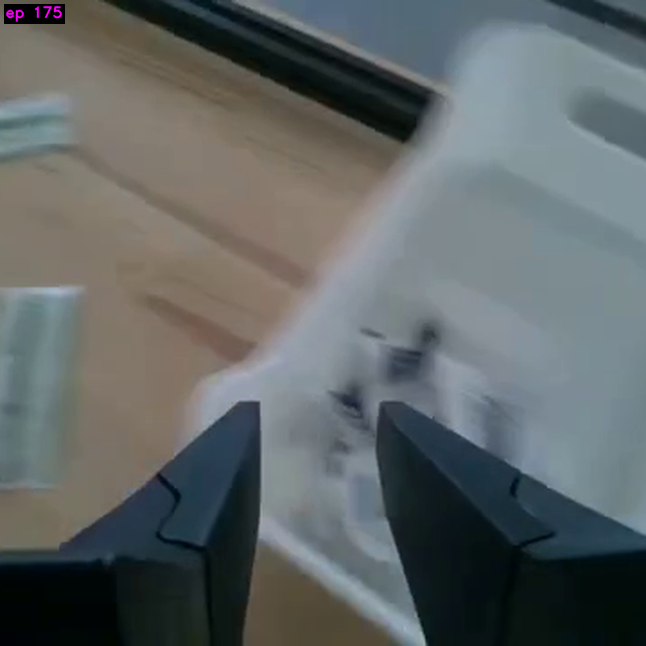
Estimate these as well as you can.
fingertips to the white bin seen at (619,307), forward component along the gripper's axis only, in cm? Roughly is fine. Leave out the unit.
13

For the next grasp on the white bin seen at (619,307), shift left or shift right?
right

